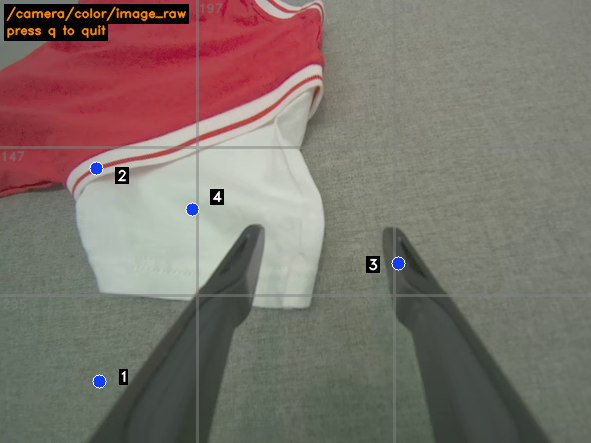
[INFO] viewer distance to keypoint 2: 6.5 inches
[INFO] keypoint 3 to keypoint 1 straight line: 5.8 inches
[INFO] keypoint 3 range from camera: 3.5 inches
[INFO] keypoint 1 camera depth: 5.7 inches
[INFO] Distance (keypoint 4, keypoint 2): 2.3 inches
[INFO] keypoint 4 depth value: 6.1 inches
